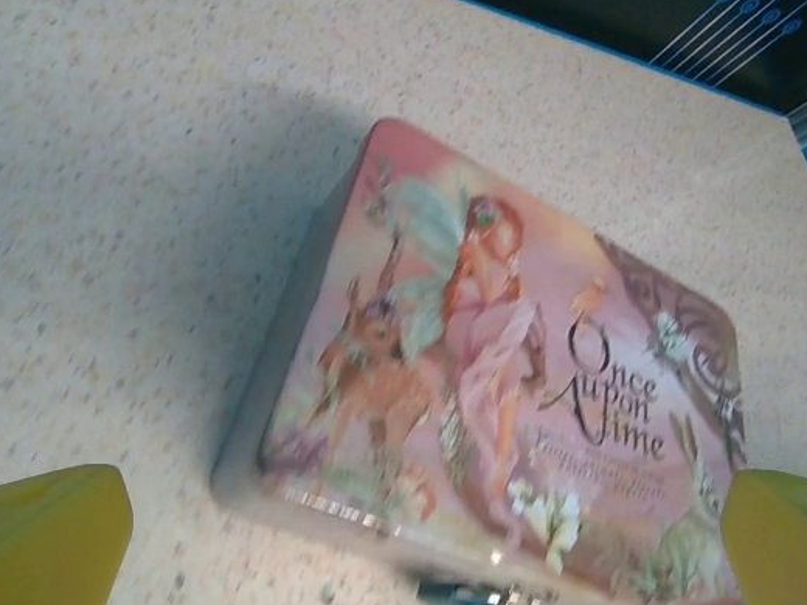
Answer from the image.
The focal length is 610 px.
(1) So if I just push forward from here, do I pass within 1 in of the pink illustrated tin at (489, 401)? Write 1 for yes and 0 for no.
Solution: 0
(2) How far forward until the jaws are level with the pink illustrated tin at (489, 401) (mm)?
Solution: 131 mm from the fingertips.
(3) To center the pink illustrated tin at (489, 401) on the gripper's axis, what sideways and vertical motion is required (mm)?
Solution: Shift 26 mm right and 85 mm down.
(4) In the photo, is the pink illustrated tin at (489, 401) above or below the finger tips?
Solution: In the photo, the pink illustrated tin at (489, 401) is above the finger tips.
